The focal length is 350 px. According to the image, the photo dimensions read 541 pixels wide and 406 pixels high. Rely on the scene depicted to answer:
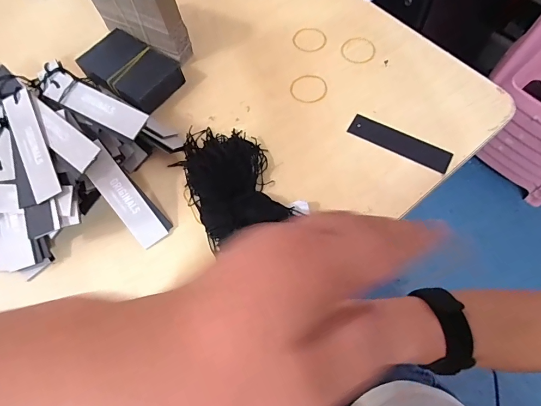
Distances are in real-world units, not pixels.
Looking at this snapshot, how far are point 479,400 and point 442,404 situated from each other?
21.1 cm

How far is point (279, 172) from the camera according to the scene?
43.0 cm

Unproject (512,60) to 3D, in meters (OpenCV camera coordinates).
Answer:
(0.640, -0.378, 0.930)

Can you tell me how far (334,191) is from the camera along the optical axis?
41.4 centimetres

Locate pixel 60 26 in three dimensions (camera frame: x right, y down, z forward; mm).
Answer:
(-330, -278, 553)

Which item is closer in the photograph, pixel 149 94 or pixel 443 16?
pixel 149 94

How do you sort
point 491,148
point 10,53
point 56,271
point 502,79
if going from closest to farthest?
point 56,271
point 10,53
point 502,79
point 491,148

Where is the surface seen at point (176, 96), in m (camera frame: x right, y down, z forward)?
(-0.127, -0.146, 0.480)

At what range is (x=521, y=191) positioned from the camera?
43.44 inches

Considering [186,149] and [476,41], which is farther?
[476,41]

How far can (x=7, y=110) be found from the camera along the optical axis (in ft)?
1.242

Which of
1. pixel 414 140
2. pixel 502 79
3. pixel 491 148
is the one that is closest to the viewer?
pixel 414 140

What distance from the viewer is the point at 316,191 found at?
416mm

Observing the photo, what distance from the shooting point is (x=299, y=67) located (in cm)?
49.7

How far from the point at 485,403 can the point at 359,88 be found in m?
0.545

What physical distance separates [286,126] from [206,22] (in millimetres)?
233

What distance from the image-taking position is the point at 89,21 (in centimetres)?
55.3

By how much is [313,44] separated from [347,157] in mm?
195

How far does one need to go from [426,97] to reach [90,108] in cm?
40.8

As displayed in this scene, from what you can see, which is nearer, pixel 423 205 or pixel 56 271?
pixel 56 271

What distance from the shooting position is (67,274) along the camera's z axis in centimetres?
39.3

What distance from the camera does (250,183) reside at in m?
0.413

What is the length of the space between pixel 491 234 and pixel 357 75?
875mm
